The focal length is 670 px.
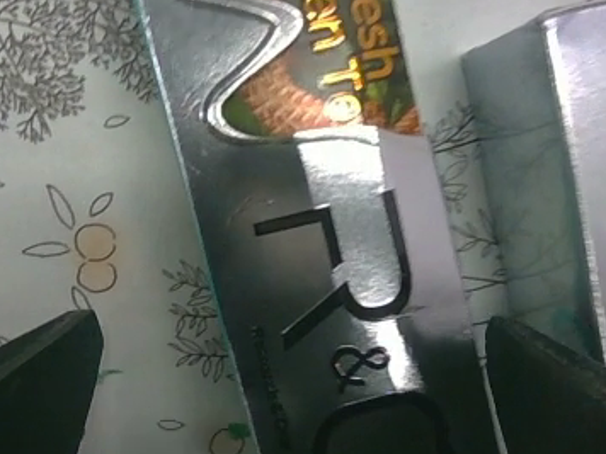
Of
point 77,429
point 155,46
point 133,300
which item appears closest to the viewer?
point 155,46

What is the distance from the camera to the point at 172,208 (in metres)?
0.157

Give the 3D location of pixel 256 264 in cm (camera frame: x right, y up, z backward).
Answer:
(-0.8, -0.7, -11.8)

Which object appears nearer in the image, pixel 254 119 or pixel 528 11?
pixel 254 119

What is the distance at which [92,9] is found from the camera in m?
0.152

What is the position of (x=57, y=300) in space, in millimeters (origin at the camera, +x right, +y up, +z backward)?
(-58, -17, -155)

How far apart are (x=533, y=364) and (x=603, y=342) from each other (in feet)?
0.053

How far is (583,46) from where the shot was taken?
0.121 meters

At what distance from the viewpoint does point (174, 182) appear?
0.514 feet

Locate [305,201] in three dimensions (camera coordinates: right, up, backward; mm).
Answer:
(0, 4, -118)

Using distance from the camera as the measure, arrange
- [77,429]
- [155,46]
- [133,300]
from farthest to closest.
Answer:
1. [133,300]
2. [77,429]
3. [155,46]

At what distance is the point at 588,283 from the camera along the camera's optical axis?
0.411 ft

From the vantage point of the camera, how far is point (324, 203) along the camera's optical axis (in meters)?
0.119

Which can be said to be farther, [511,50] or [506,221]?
[506,221]

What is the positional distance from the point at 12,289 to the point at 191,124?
6.9cm

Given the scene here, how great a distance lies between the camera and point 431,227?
0.404 feet

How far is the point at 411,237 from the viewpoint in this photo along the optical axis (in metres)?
0.122

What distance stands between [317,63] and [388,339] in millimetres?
51

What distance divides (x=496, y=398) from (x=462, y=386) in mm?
22

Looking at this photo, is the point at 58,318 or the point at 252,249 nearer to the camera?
the point at 252,249

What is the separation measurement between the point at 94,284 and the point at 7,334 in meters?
0.023

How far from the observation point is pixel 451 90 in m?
0.163

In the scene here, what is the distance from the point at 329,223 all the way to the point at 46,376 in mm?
58
